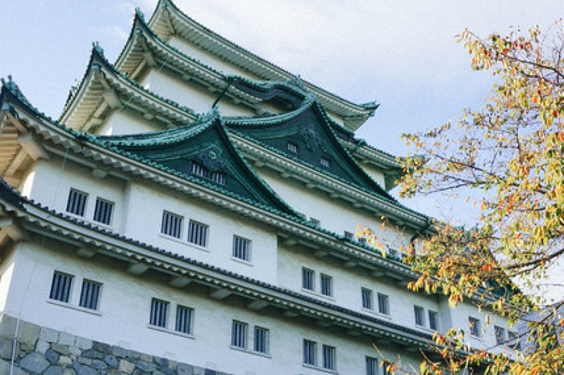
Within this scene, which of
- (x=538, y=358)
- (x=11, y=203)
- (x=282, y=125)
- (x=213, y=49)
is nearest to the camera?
(x=538, y=358)

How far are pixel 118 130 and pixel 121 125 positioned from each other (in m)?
0.27

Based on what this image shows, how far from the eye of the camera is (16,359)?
1359cm

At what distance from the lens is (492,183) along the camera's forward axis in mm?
10323

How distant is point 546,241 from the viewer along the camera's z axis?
9.27 metres

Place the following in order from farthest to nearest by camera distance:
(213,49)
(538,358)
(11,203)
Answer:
(213,49) → (11,203) → (538,358)

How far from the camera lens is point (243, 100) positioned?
28.7 meters

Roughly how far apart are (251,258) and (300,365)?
325cm

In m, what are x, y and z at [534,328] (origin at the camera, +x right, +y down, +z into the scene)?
(3.86, 2.15, 10.11)

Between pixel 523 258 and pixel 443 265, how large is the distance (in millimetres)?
1341

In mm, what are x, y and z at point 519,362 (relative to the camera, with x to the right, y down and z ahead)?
(3713, 2728, 10302)

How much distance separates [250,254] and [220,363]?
11.9 ft

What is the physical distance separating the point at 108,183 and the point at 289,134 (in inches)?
386

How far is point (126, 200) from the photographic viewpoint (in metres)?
17.5

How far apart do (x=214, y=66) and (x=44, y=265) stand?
56.7ft

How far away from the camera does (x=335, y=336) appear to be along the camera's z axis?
19253mm

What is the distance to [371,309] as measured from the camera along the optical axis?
21603mm

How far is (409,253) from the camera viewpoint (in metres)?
11.8

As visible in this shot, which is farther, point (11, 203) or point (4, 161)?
point (4, 161)

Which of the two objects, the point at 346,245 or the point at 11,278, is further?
the point at 346,245

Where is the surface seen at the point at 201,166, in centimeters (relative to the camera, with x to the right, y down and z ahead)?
(-234, -61, 1973)

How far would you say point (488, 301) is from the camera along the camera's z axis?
76.6ft
